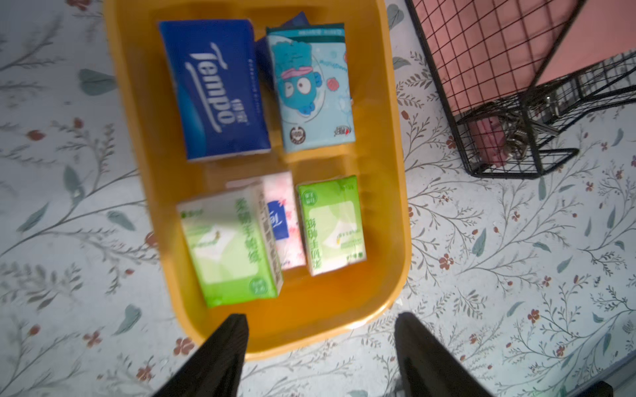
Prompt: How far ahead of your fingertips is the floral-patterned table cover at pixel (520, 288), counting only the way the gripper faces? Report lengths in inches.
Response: 5.5 in

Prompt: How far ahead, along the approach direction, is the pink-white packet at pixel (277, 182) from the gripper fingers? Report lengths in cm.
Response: 9.4 cm

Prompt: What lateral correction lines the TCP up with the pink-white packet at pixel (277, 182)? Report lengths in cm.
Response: left 3.1 cm

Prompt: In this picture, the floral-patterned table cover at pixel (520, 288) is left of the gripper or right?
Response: right

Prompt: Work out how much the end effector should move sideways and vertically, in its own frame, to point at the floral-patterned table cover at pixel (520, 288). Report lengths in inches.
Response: right 10.1 in and down 5.3 in

